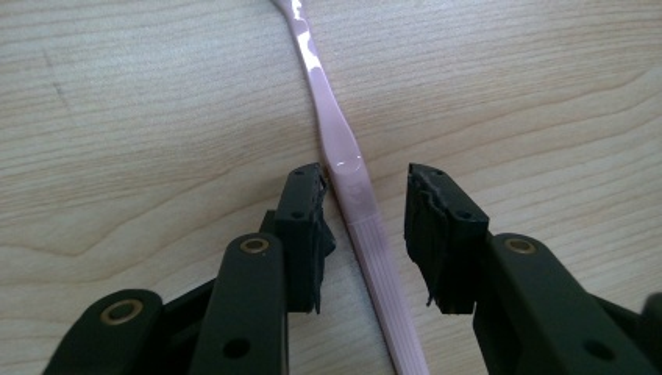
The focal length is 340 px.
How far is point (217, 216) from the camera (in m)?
0.118
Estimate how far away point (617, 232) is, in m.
0.144
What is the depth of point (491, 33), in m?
0.120
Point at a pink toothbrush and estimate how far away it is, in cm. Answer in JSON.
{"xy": [348, 167], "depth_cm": 11.9}
